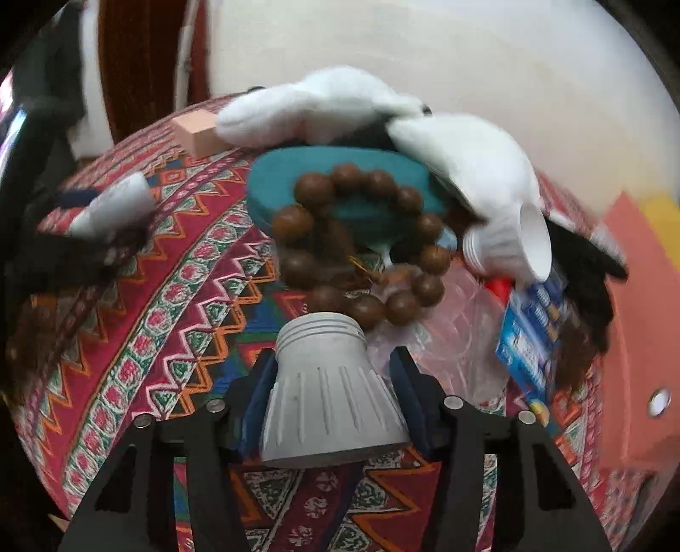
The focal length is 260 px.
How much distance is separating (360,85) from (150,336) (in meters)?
0.293

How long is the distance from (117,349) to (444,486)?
0.186 metres

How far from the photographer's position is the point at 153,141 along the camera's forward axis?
33.5cm

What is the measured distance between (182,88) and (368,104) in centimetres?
85.4

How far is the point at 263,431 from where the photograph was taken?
3.12 inches

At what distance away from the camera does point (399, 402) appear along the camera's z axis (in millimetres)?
91

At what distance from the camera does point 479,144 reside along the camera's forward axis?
17.5 centimetres

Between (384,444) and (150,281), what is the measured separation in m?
0.184

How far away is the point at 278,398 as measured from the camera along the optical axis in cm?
8.6

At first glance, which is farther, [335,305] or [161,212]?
[161,212]

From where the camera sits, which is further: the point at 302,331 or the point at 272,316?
the point at 272,316

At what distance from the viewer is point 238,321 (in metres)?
0.150

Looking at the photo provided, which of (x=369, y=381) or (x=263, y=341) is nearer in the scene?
(x=369, y=381)

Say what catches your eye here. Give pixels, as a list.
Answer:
- pale wall [468, 64]

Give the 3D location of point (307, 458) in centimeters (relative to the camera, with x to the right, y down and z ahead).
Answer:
(-0.9, 5.5, 7.0)

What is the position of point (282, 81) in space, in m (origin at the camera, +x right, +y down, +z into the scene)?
(-0.162, -0.624, 0.607)

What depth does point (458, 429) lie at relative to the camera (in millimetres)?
61

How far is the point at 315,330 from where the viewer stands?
105mm
